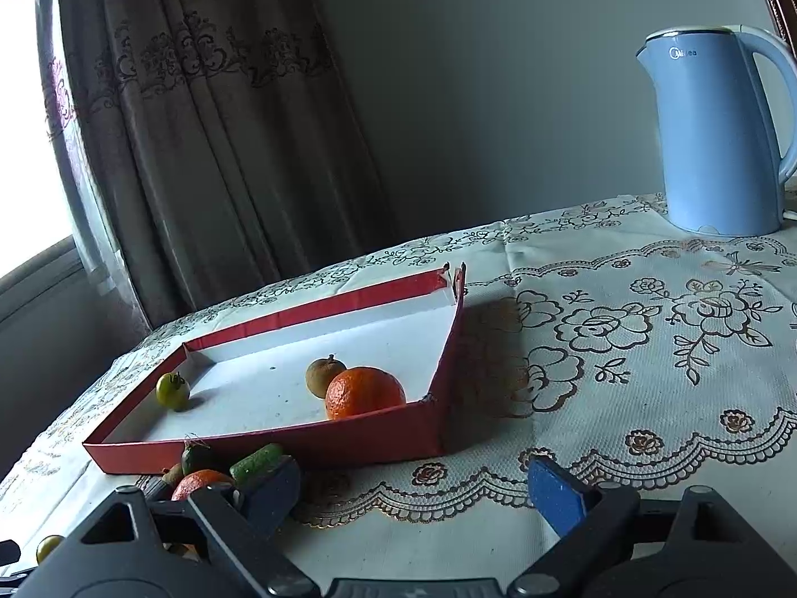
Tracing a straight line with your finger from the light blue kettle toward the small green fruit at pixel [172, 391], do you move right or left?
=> left
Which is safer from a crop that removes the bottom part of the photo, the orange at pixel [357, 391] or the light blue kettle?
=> the light blue kettle
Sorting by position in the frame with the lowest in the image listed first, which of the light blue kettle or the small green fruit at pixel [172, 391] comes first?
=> the small green fruit
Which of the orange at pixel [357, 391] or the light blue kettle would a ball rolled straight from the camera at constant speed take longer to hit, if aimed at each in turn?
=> the light blue kettle
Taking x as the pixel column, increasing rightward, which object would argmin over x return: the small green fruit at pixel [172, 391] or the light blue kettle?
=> the small green fruit
